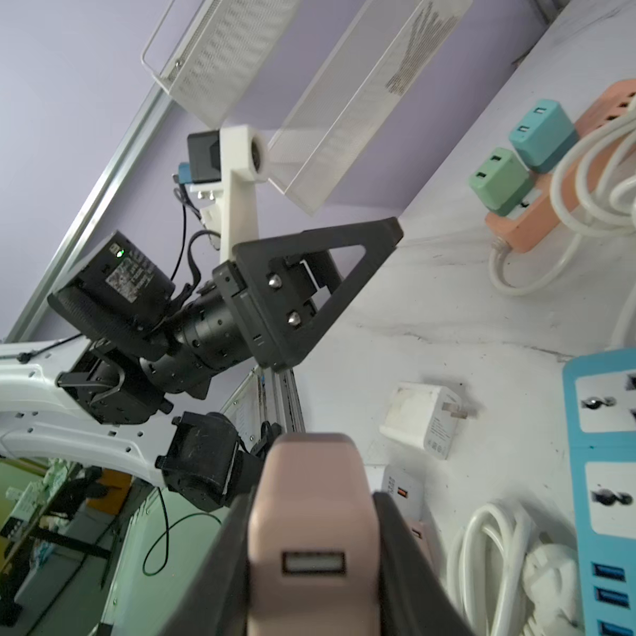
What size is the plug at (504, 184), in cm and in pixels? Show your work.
Actual span ≈ 5.1 cm
Edges: (483, 163), (521, 201)
Span in pixels = sqrt((521 - 483)^2 + (201 - 163)^2) = 54 px
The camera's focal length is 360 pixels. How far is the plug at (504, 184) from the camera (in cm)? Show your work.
Distance from the camera = focal length * actual span / span in pixels = 360 * 5.1 / 54 = 34.0 cm
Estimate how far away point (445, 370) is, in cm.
35.6
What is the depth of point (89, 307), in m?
0.231
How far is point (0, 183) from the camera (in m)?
0.540
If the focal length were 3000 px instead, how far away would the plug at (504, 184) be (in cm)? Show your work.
Distance from the camera = focal length * actual span / span in pixels = 3000 * 5.1 / 54 = 283.3 cm
